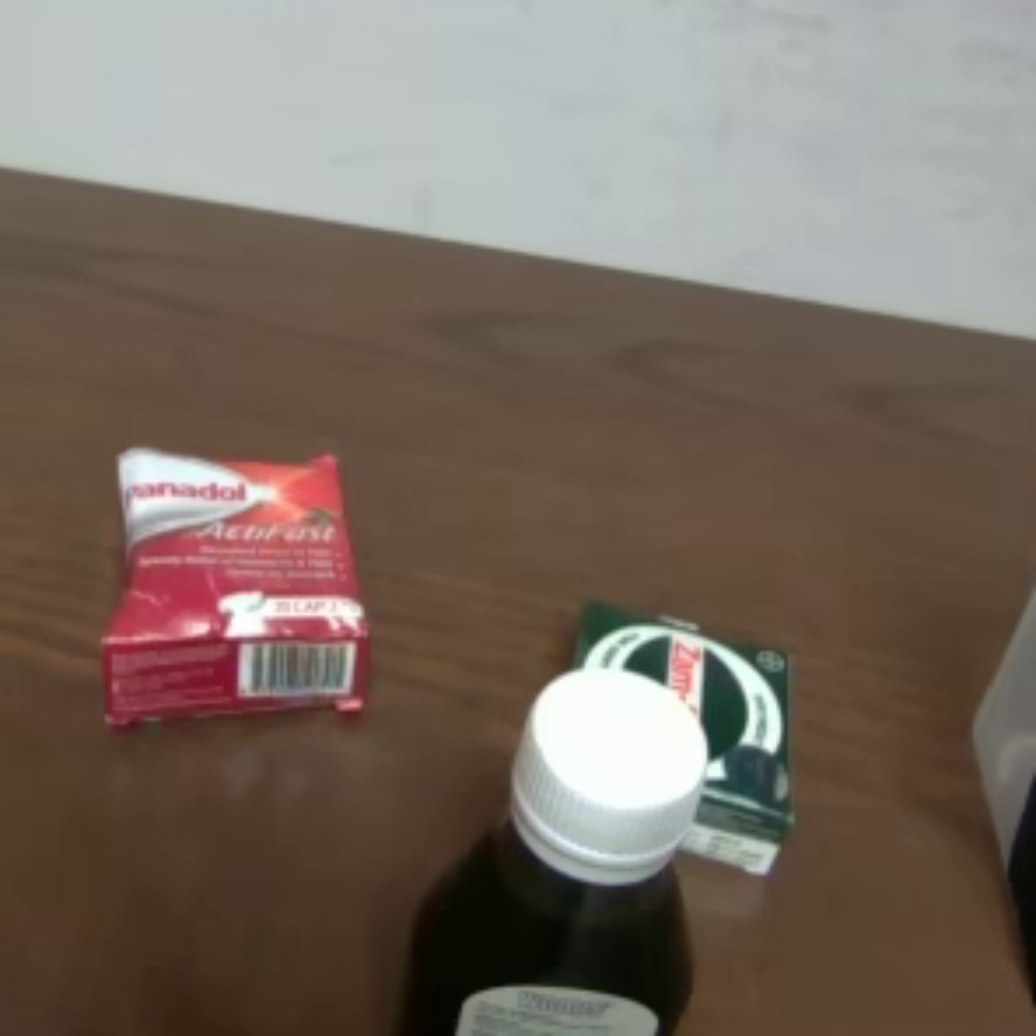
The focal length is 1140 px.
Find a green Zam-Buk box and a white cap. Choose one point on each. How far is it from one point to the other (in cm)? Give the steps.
Green Zam-Buk box: pixel (726, 677), depth ≈ 31.8 cm
White cap: pixel (607, 771), depth ≈ 17.5 cm
Offset in the image plane ≈ 5.6 cm
Depth offset = 31.8 − 17.5 = 14.3 cm
Straight-line distance = √(offset in the image plane² + depth offset²) = √(5.6² + 14.3²) = 15.4 cm
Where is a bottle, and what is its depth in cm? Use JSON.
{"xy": [554, 932], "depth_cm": 18.6}
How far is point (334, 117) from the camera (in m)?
0.581
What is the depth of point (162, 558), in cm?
31.7
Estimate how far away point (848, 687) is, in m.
0.363
